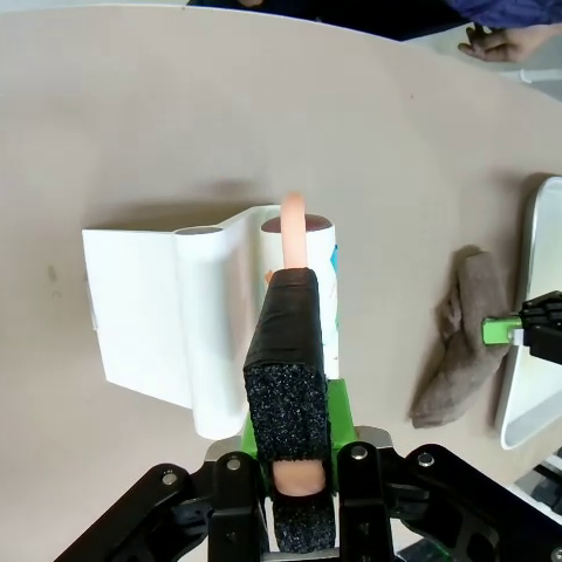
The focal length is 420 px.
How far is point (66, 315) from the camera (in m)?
0.245
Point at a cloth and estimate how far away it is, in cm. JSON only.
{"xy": [477, 297], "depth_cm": 36.6}
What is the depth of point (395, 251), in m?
0.356
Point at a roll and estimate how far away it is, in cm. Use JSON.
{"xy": [203, 248], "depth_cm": 18.2}
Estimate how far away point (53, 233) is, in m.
0.228
